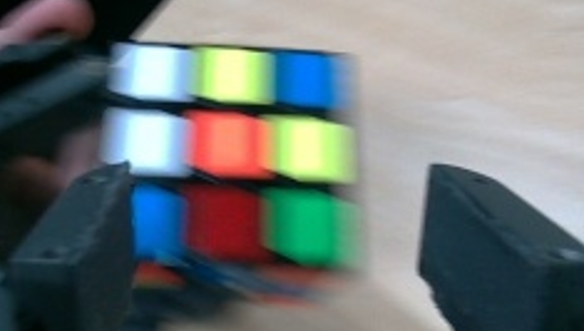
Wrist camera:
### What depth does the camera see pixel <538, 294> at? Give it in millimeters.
69 mm

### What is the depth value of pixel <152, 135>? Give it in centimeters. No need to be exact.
15 cm

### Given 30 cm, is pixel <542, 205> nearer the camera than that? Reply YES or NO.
YES

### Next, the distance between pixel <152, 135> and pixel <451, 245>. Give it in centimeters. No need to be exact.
9 cm

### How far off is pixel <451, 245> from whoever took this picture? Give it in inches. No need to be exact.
4 in

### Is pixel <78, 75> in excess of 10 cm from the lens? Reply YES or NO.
YES

